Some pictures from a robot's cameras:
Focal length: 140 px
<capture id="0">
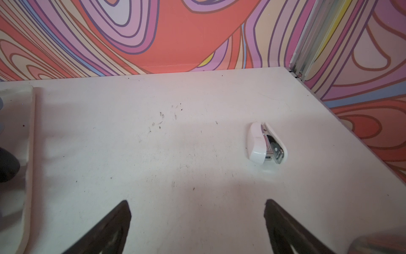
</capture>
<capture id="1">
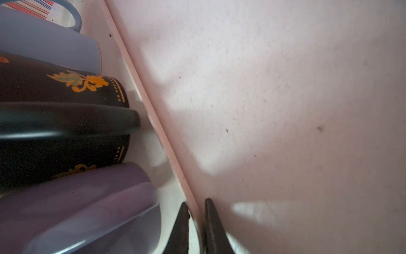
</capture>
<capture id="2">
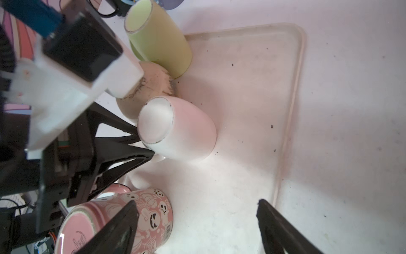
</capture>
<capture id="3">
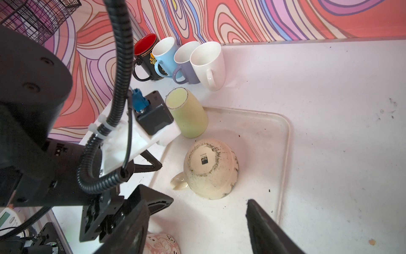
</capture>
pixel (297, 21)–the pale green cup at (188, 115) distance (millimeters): 387
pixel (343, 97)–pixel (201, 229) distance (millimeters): 368
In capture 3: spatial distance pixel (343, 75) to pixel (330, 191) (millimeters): 235
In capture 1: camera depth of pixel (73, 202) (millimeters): 89
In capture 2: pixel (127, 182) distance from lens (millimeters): 287
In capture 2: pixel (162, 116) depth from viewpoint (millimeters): 153
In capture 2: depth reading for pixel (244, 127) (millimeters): 213
